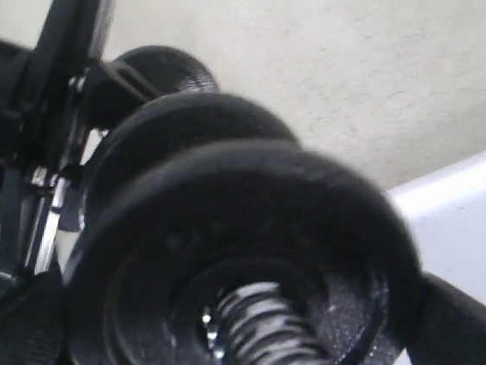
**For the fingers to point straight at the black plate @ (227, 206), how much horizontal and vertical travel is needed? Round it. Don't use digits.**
Left: zero centimetres and up: four centimetres

